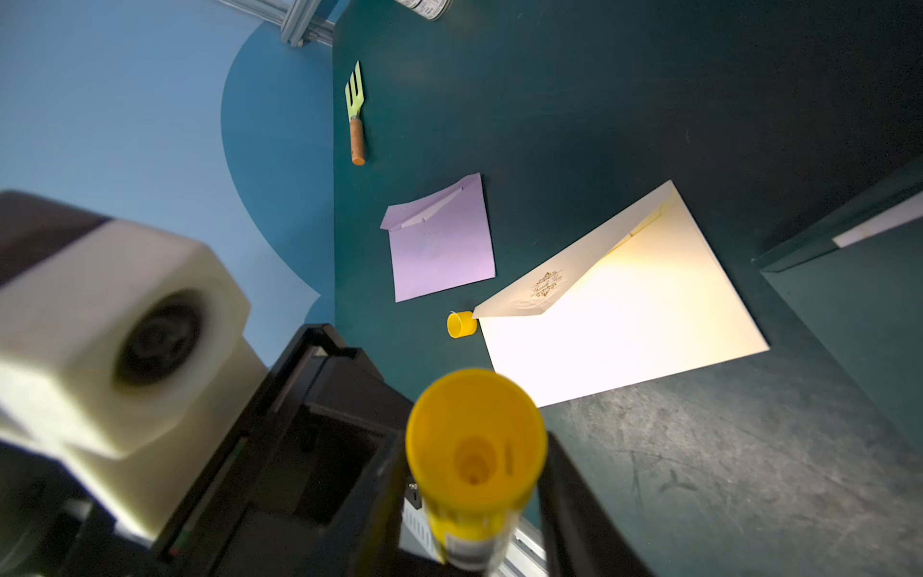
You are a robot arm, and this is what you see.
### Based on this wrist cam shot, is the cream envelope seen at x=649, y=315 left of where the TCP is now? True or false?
false

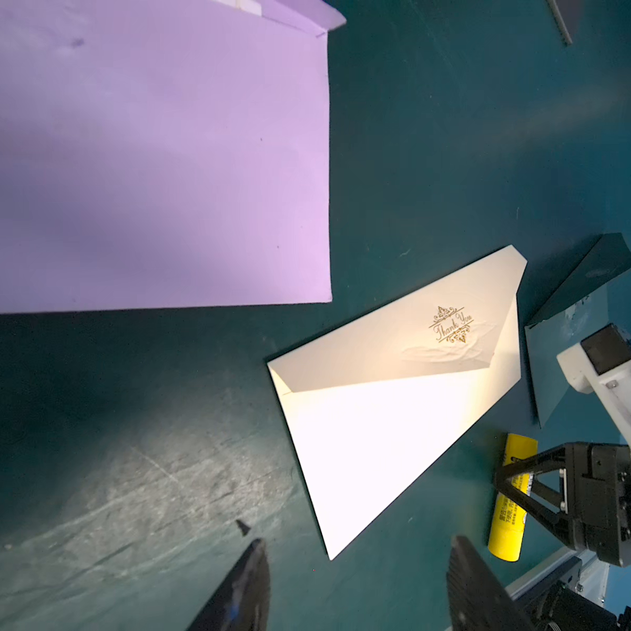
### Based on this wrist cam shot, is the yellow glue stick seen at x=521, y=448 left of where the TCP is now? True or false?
false

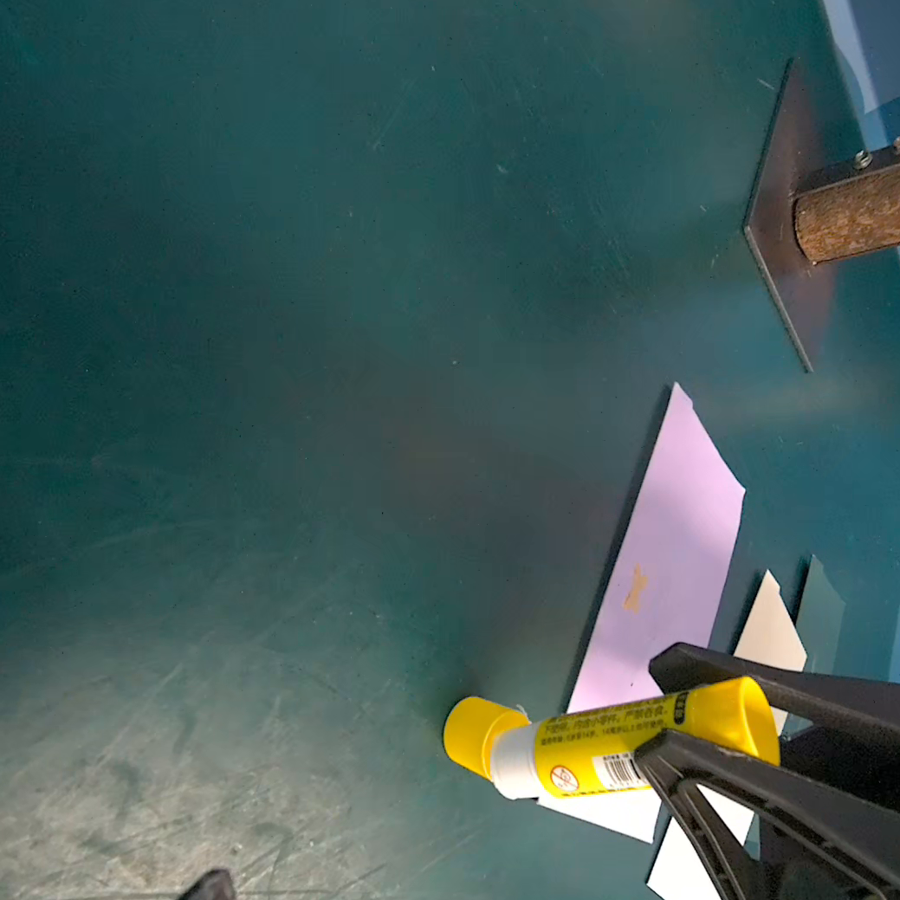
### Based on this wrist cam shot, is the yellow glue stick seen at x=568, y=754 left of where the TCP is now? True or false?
false

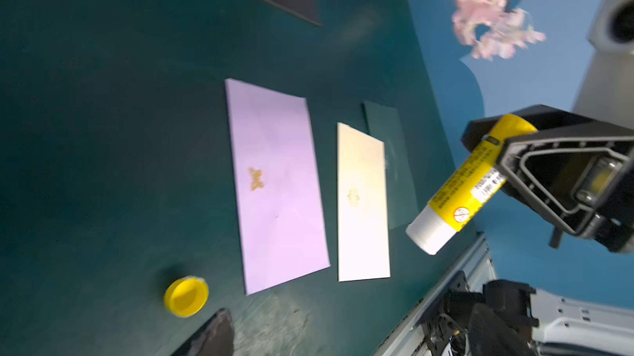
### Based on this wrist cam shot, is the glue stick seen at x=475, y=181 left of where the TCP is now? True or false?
false

